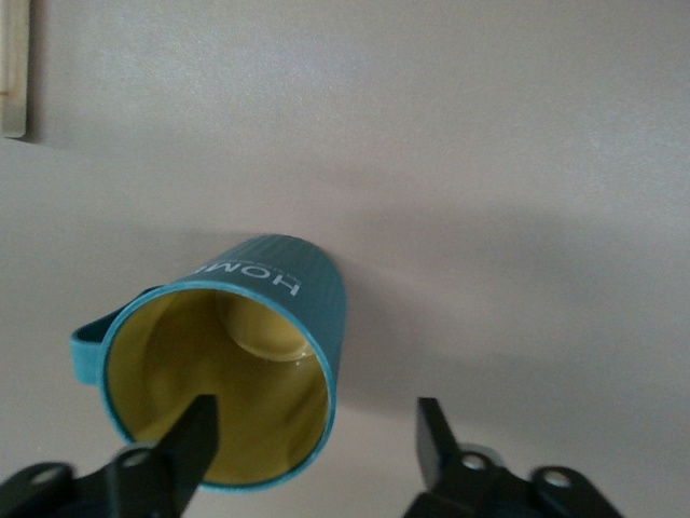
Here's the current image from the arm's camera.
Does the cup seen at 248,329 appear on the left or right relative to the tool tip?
Confirmed: left.
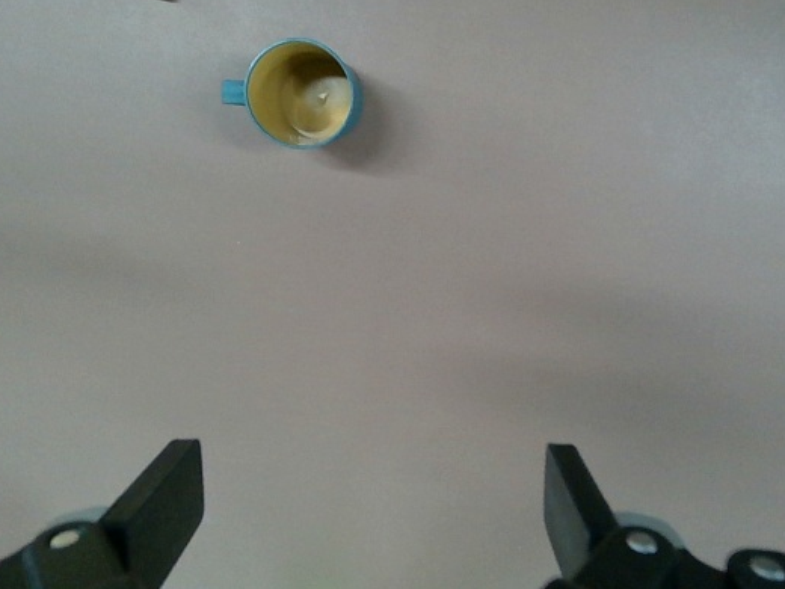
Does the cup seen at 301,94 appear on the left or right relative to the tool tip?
Confirmed: left.
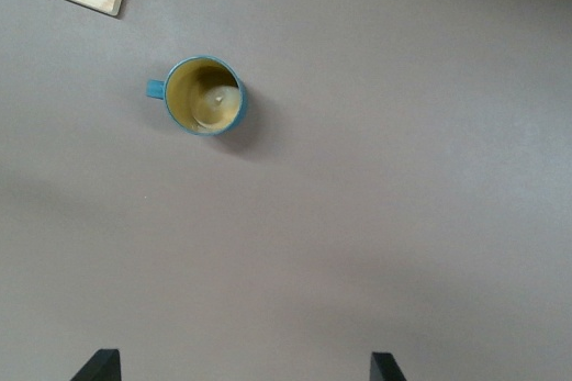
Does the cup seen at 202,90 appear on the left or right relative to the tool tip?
Confirmed: left.
